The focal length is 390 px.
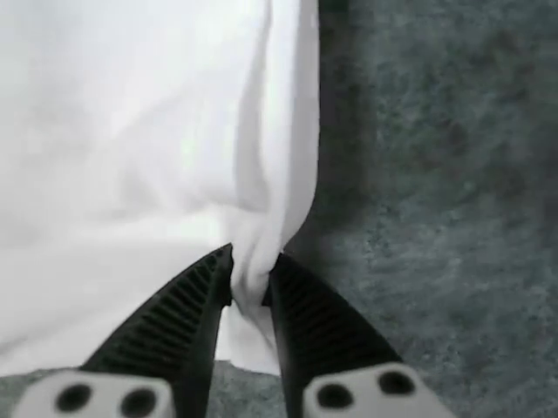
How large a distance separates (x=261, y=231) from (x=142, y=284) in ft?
0.163

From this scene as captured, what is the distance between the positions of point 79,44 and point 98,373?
101 mm

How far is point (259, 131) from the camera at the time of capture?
0.122 metres

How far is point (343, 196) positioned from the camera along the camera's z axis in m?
0.129

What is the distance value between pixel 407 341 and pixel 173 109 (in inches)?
4.55

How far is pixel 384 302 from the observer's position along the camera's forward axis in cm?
14.0

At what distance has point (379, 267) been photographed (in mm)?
136

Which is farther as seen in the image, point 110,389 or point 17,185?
point 17,185

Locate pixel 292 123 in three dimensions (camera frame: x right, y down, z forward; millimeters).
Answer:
(5, -24, 120)

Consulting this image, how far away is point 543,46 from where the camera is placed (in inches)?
4.24

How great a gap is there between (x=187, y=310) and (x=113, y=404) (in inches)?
1.14

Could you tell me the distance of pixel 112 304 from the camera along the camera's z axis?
0.144 m

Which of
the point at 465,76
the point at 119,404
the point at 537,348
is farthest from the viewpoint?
the point at 537,348

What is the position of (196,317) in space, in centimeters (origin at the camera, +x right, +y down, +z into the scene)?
(-1.9, 2.8, 9.6)

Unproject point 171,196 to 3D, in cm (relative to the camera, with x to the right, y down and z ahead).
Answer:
(-3.5, -0.2, 13.5)

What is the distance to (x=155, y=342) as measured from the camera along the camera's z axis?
86mm

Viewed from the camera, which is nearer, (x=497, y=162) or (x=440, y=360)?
(x=497, y=162)

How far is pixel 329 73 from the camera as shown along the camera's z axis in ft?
0.384

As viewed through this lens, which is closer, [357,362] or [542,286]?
[357,362]

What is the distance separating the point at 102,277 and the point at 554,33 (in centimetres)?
16.0

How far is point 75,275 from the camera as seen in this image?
145 millimetres

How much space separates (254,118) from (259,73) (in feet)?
0.043

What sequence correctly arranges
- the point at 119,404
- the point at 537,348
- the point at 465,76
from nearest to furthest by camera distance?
the point at 119,404 < the point at 465,76 < the point at 537,348
